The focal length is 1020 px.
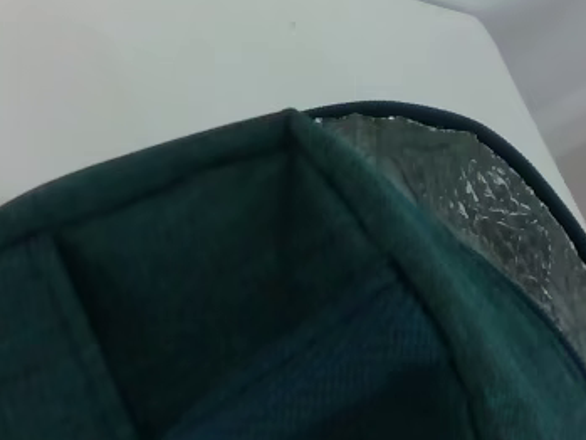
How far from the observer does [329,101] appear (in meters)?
0.620

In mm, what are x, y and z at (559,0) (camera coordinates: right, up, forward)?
(237, 195, 923)

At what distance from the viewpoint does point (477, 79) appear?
83.1 centimetres

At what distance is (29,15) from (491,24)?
0.559 meters

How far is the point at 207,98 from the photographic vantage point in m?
0.518

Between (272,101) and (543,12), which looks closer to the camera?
(272,101)

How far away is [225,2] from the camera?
1.879 feet

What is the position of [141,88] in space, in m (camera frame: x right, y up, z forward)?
(-0.071, 0.062, 0.479)

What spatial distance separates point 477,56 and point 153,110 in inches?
17.31

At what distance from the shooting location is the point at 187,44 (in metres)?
0.524

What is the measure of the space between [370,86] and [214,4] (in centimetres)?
14.9

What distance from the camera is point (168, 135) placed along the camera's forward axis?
479mm

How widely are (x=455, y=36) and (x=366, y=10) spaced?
14.1 cm

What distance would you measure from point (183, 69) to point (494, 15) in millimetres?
455

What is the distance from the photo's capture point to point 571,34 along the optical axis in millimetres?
1032

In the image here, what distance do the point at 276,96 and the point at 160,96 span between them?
10.2 cm

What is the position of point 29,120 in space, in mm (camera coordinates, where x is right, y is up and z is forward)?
(-106, 40, 410)

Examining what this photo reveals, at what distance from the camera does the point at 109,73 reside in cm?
46.5

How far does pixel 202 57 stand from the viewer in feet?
1.742

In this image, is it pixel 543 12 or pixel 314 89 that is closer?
pixel 314 89
